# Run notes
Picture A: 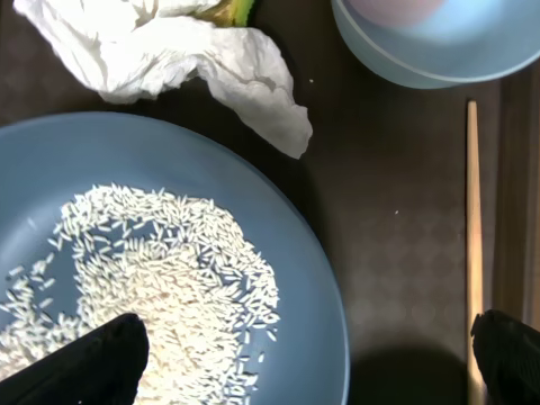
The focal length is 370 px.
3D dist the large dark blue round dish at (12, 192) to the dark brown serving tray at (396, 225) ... 18.8 cm
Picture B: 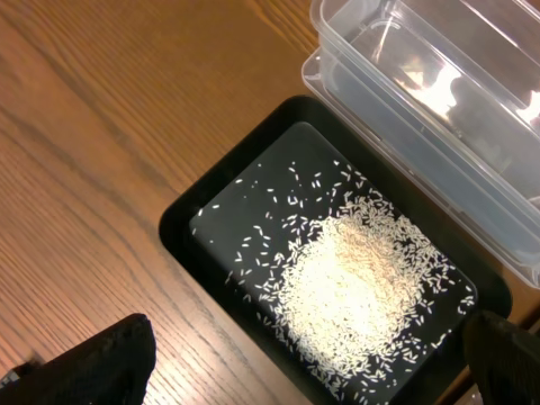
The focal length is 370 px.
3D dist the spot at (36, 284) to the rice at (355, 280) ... 29.2 cm
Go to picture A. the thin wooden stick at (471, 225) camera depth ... 19.1 cm
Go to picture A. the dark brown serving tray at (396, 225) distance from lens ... 19.3 cm
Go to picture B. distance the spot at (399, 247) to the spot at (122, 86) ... 31.7 cm
